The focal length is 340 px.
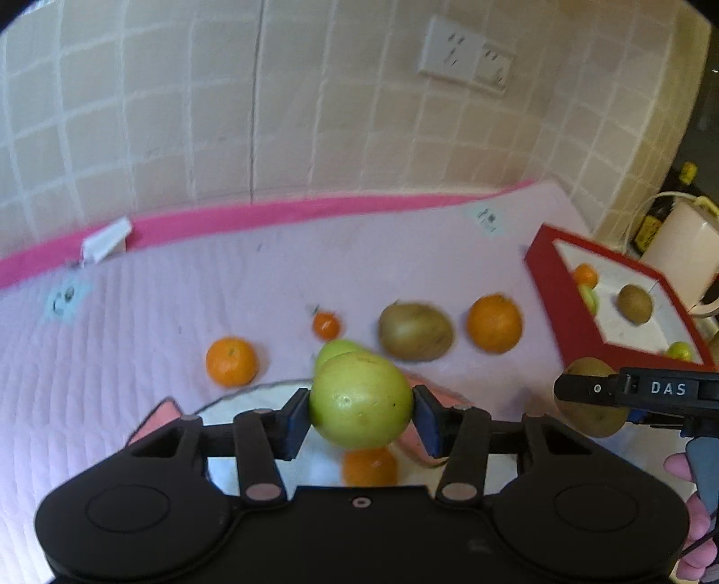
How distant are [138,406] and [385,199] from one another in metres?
0.403

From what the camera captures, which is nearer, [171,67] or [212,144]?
[171,67]

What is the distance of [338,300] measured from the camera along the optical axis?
332mm

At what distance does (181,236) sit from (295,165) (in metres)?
0.168

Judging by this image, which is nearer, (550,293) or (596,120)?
(550,293)

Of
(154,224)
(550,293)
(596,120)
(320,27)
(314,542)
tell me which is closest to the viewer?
(314,542)

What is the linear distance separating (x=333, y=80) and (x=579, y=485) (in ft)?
1.396

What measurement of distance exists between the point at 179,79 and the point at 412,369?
378mm

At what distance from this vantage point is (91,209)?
0.953ft

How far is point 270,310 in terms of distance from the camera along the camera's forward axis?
306mm

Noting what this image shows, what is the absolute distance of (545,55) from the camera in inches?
15.19

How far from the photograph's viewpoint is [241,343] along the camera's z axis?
9.55 inches

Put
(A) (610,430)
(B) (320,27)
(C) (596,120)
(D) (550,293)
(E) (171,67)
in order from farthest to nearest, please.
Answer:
(C) (596,120) > (D) (550,293) > (B) (320,27) > (E) (171,67) > (A) (610,430)

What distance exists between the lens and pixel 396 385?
0.135m

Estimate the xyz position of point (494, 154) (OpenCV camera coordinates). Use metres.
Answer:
(0.239, -0.286, 0.522)

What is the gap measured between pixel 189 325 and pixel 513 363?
0.313 m

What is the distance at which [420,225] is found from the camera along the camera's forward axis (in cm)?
45.1

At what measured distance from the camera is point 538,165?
0.554m

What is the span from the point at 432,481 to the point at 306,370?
0.434 feet

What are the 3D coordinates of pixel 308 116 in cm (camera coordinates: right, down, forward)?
(-6.3, -23.9, 35.2)

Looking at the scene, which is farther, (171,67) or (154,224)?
(154,224)

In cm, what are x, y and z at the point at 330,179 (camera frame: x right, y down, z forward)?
(-4.2, -18.4, 43.2)

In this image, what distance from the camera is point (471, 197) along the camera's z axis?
534 millimetres
